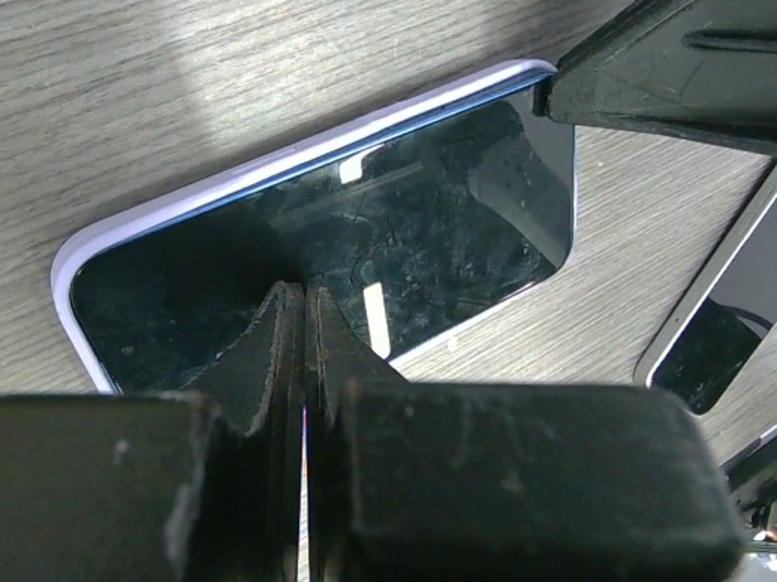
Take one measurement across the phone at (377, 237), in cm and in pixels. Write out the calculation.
Real size ≈ 15.0 cm
Edge pixels: (79, 353), (572, 162)
Size in pixels = √((572 - 79)² + (353 - 162)²) = 529 px
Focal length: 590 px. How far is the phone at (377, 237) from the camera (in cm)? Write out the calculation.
Depth = focal length · real size / size in pixels = 590 · 15.0 / 529 = 16.7 cm
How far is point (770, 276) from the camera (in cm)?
26.9
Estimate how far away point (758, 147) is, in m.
0.137
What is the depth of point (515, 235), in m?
0.183
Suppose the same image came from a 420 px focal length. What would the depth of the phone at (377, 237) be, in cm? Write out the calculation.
Depth = focal length · real size / size in pixels = 420 · 15.0 / 529 = 11.9 cm
